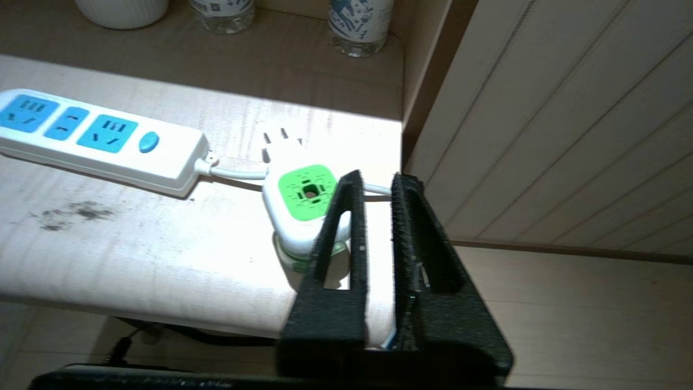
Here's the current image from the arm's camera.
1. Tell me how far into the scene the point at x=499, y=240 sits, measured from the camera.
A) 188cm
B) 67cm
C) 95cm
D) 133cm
C
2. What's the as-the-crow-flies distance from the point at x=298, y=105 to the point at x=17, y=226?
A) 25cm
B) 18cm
A
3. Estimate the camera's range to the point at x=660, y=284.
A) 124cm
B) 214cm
A
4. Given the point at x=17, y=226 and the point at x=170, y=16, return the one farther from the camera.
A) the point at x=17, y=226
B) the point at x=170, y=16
B
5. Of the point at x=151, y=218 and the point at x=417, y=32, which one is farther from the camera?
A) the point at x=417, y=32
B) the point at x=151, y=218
A
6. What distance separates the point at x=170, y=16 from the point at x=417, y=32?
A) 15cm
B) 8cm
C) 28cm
C
